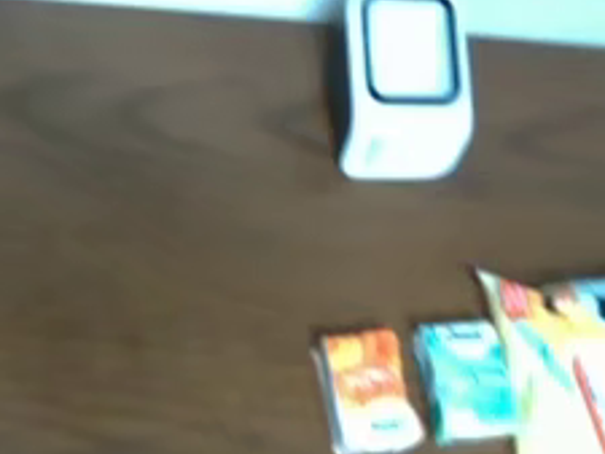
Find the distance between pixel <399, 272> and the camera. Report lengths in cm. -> 63.2 centimeters
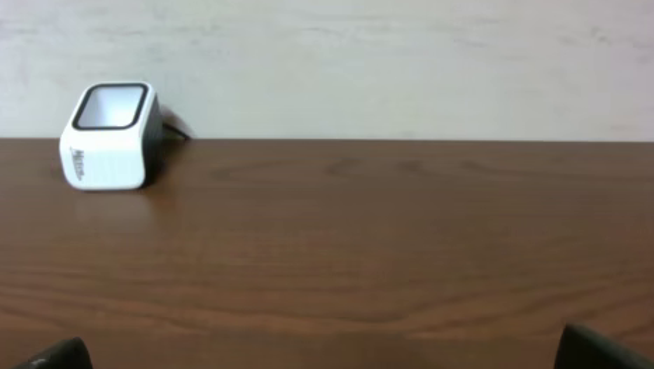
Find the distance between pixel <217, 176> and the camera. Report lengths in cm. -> 51.8 centimeters
